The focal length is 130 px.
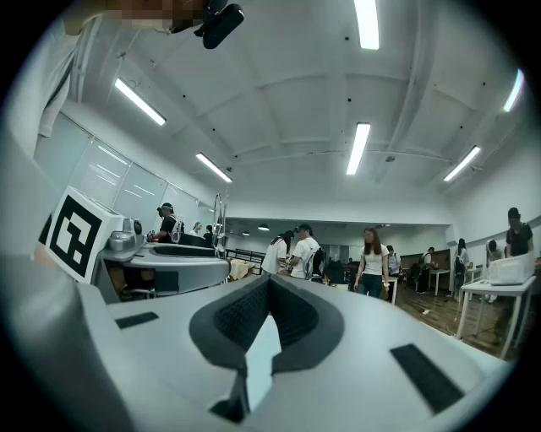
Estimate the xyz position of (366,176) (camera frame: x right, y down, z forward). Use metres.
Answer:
(2.958, -1.154, 3.300)

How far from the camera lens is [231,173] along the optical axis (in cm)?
453.1

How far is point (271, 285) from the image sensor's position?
103mm

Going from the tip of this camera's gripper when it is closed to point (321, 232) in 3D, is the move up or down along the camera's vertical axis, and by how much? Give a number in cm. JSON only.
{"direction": "down", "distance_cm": 71.5}

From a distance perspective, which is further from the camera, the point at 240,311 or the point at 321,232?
the point at 321,232

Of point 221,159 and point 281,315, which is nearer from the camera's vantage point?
point 281,315

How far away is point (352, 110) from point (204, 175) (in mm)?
5025

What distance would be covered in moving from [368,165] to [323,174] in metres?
1.410

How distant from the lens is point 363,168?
3.017 metres

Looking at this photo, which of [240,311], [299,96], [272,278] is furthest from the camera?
[299,96]

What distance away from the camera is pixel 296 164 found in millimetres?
3711

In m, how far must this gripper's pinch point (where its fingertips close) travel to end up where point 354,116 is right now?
3.127

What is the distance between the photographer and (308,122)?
2366 millimetres

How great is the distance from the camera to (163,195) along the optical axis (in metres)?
3.257

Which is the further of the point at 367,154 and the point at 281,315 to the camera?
the point at 367,154

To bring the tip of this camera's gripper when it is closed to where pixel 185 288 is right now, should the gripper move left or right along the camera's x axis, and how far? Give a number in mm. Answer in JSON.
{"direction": "left", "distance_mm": 72}

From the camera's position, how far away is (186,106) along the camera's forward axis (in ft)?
6.898

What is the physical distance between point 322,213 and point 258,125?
3.135 meters

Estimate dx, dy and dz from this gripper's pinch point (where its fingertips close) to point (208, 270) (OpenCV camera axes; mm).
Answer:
(-55, 4, 8)

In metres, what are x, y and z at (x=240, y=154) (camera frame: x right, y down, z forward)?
(-0.905, -1.823, 3.650)

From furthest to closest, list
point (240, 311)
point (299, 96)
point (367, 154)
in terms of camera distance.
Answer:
1. point (367, 154)
2. point (299, 96)
3. point (240, 311)

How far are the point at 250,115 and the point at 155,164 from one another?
332.1cm

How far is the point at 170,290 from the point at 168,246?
89 mm

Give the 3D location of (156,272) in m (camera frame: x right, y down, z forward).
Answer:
(-0.095, 0.049, 0.080)

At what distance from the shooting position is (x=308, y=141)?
2.854m

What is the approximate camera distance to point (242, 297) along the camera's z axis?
0.249ft

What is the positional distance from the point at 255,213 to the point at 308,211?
195.5 centimetres
